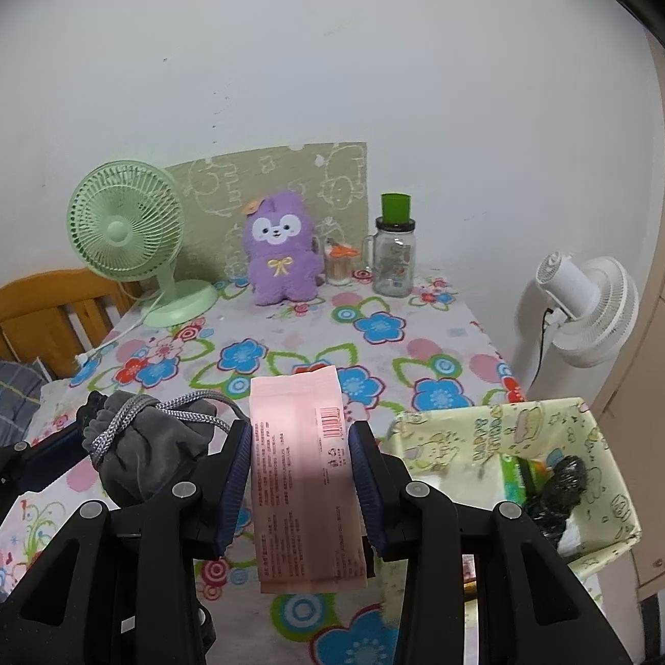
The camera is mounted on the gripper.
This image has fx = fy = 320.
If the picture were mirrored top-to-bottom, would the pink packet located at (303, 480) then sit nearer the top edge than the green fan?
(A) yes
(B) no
(A) yes
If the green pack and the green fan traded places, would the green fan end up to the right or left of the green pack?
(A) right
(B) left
(A) right
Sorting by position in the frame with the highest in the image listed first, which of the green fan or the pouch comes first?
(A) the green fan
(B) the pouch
(A) the green fan
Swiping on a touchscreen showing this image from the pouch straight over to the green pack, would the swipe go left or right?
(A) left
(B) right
(B) right
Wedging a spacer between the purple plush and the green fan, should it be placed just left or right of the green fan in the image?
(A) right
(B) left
(A) right
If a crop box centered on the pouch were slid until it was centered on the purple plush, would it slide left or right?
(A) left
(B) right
(B) right
